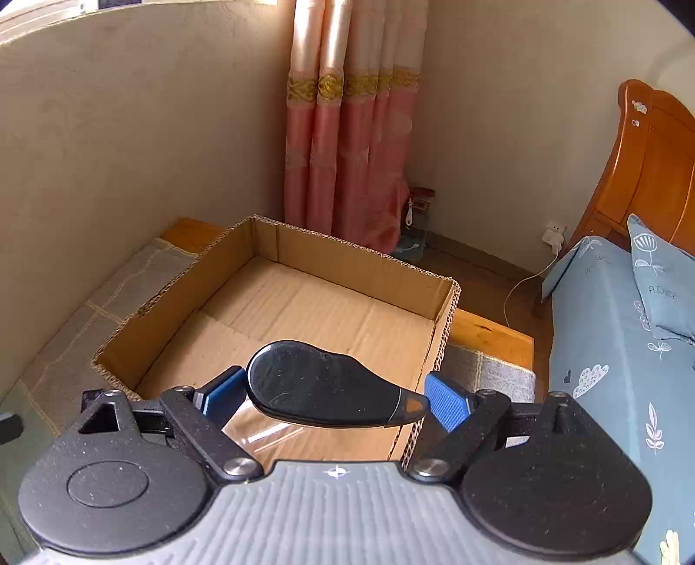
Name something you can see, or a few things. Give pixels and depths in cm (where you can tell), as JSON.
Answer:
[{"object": "blue bed", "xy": [617, 348]}, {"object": "box", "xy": [304, 312], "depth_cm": 34.6}, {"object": "black oval case", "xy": [324, 385], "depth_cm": 12.8}, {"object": "clear jar", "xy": [265, 430]}]

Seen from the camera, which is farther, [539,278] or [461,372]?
[539,278]

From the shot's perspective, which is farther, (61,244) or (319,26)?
(319,26)

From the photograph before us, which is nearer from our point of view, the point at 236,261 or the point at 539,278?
the point at 236,261

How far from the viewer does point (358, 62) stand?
0.502 m

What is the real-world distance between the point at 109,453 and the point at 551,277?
1.263 metres

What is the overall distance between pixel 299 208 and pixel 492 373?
1.769 ft

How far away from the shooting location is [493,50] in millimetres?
753

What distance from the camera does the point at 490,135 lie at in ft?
3.187

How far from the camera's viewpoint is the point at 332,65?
18.18 inches

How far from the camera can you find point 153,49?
0.896 ft

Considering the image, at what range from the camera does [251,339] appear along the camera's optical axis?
1.014 feet

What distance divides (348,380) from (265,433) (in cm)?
15.4

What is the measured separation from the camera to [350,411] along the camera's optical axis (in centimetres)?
12.3

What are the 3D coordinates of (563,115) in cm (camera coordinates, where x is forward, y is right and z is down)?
(78.3, 79.2, -63.7)

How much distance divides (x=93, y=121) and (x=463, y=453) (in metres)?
0.440

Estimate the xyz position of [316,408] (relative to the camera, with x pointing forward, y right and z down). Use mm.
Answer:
(122, -8, 43)

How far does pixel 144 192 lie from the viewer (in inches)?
15.26
